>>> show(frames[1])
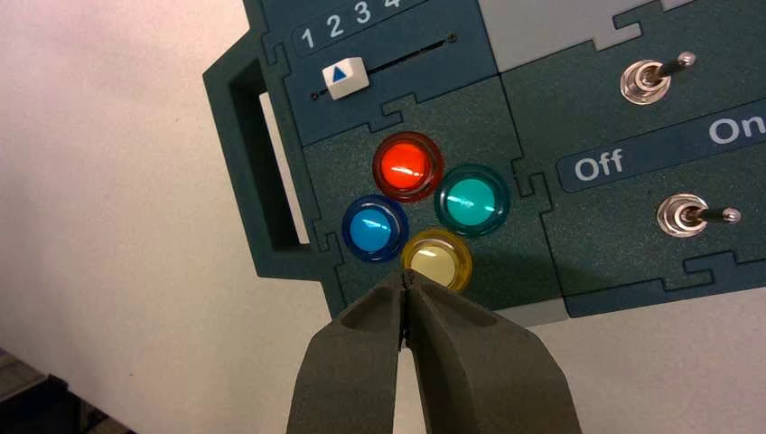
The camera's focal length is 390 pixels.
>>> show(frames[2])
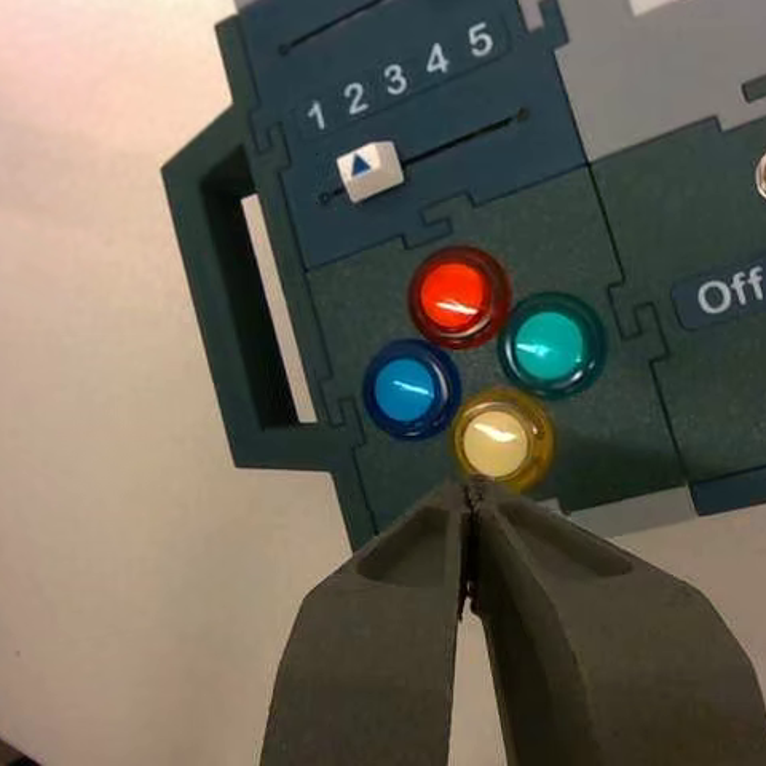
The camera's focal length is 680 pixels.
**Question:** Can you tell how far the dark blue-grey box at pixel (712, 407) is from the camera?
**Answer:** Approx. 191 mm.

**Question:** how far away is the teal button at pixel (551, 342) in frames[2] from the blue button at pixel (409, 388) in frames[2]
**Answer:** Approx. 46 mm.

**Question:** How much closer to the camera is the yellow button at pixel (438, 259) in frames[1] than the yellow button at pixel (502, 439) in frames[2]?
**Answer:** 35 mm.

